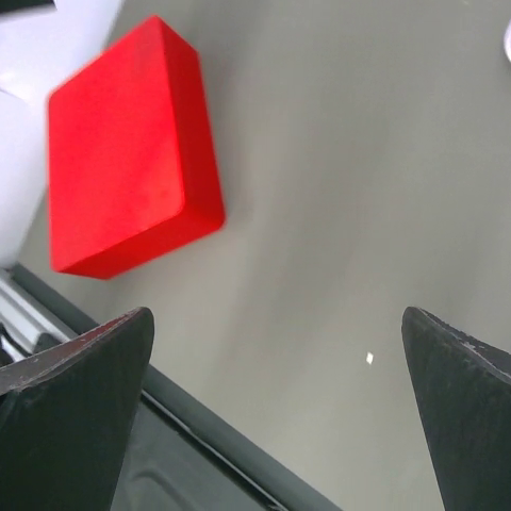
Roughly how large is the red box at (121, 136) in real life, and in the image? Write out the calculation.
True span ≈ 25.4 cm
Opposite edges: (107, 50), (142, 261)
Apparent span = √((142 - 107)² + (261 - 50)²) = 214 px
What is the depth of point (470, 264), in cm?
31.7
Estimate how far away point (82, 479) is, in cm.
9.7
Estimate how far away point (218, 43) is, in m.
0.497
